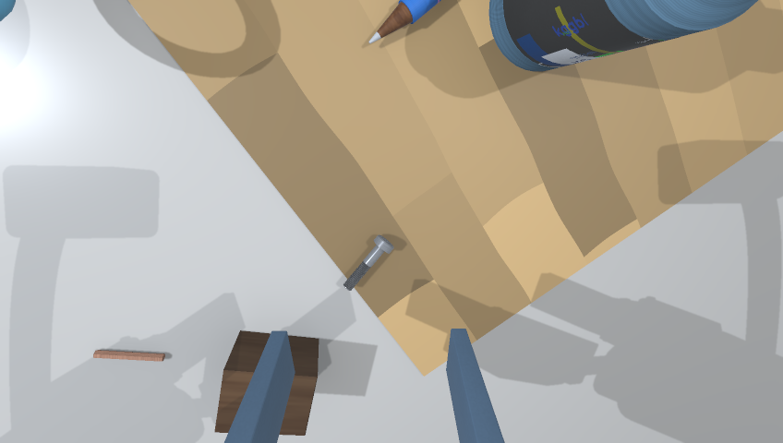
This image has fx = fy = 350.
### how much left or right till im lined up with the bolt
0.3cm left

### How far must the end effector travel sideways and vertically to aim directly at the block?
6.3cm left, then 3.5cm down

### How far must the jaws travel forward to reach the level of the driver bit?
3.8cm

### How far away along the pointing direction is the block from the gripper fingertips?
2.1cm

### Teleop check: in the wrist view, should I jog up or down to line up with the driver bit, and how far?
4.4cm down

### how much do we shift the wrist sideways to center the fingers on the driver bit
13.2cm left

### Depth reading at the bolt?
19.1cm

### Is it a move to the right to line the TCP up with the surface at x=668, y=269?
yes

